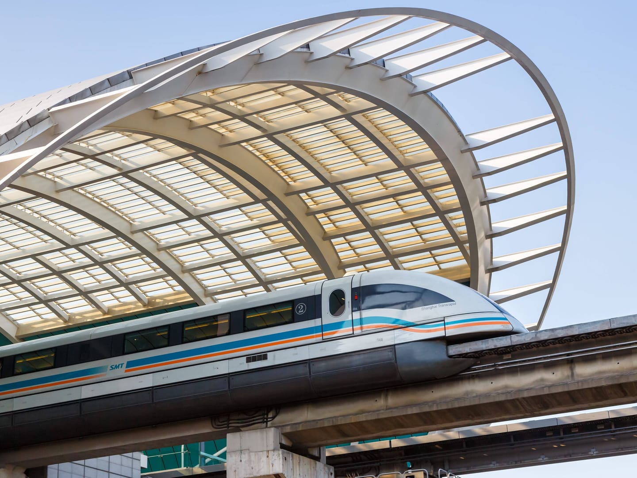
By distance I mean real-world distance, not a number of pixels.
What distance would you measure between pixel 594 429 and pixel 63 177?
21735 mm

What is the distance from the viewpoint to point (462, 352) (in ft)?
64.5

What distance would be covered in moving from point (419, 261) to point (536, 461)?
17.3 meters

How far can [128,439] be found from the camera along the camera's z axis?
23.9 m

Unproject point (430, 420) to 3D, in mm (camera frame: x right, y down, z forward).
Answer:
(2581, 4199, 21666)

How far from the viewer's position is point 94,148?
33891mm

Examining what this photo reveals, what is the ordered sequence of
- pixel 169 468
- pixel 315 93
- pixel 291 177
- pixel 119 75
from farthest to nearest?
pixel 169 468, pixel 291 177, pixel 315 93, pixel 119 75

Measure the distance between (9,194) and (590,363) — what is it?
82.6 feet

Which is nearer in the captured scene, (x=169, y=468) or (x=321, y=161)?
(x=321, y=161)

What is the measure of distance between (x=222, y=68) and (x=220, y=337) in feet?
29.4

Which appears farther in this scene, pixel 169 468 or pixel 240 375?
pixel 169 468

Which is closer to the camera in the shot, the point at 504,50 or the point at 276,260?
the point at 504,50

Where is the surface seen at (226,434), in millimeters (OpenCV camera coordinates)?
(-2228, 4742, 22599)

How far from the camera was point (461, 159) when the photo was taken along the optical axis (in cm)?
3659

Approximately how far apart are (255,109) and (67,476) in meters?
14.2

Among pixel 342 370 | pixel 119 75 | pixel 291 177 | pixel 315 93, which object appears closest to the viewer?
pixel 342 370

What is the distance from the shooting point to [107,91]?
25461 millimetres

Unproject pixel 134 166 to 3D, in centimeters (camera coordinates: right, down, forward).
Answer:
(-710, -279, 3577)

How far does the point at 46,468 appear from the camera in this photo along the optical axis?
26.2m

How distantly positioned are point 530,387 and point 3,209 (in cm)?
2494

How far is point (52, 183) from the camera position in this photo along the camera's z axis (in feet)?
119

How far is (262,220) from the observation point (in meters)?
40.5

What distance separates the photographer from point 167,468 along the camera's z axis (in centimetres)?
4903
